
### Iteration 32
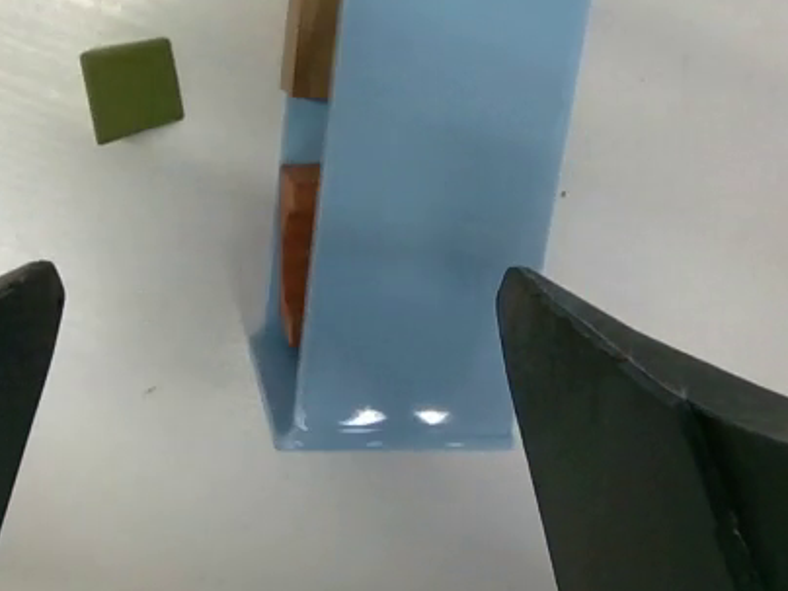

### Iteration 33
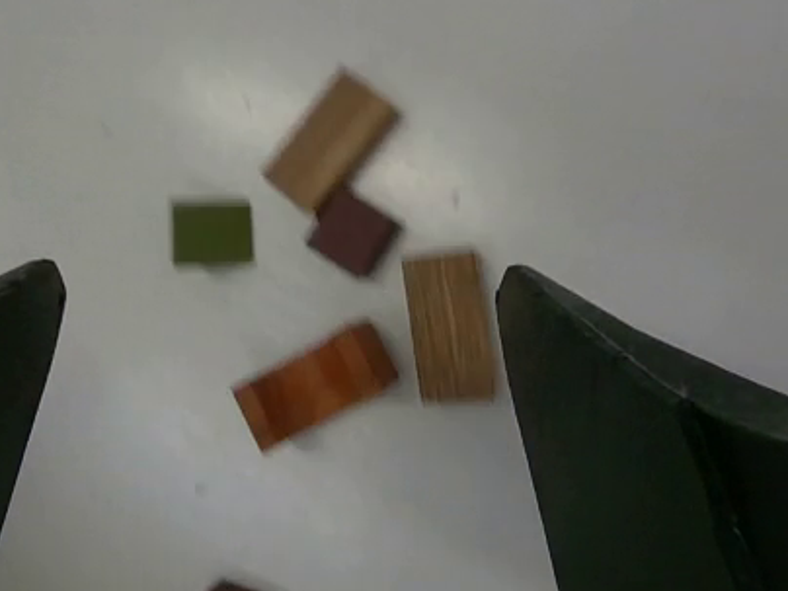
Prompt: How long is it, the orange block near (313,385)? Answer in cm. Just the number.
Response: 6.7

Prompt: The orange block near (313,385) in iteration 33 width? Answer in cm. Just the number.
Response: 2.9

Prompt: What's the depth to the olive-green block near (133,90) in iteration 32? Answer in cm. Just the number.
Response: 25.6

